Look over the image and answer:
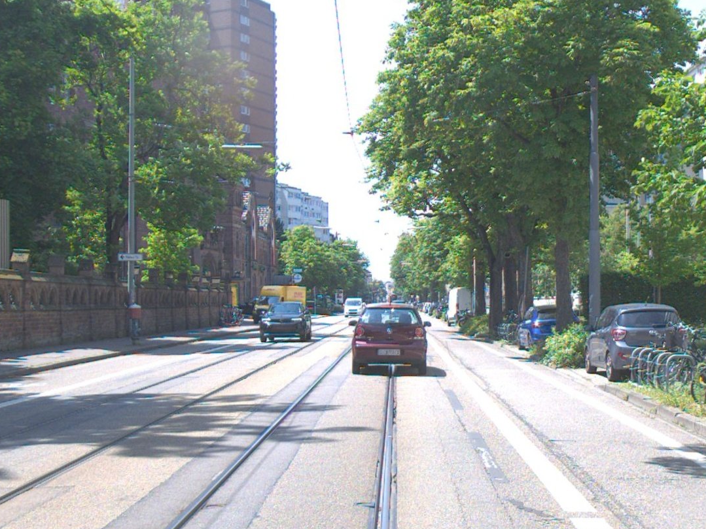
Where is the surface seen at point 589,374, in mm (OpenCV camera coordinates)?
(5079, 2250, 22397)

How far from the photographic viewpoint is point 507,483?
9.09 metres

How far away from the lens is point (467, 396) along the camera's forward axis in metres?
17.2

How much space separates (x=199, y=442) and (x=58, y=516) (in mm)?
4089

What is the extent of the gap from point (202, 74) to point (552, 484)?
4528 cm

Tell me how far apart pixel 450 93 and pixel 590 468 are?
813 inches

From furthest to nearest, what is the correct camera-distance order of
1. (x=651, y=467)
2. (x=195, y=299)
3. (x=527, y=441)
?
(x=195, y=299) → (x=527, y=441) → (x=651, y=467)

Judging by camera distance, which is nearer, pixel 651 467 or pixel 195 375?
pixel 651 467

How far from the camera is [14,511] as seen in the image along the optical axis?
26.9 feet

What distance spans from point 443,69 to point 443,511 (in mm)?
23157

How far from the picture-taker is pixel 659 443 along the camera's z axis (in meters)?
11.6

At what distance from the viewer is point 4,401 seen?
703 inches

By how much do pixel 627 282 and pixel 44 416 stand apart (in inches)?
1624

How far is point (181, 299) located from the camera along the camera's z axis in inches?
2193

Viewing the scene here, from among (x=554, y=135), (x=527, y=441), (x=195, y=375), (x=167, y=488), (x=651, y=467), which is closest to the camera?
(x=167, y=488)

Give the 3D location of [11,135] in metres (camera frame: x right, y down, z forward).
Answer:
(-11.43, -4.14, 36.61)

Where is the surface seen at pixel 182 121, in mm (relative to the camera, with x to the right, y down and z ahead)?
(-8743, -7005, 55531)

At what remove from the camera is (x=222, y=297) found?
2724 inches

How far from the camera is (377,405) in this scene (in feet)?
51.6

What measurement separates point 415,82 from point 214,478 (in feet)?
72.4

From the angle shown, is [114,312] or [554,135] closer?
[554,135]

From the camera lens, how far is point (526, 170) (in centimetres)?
2816

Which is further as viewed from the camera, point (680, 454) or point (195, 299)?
point (195, 299)
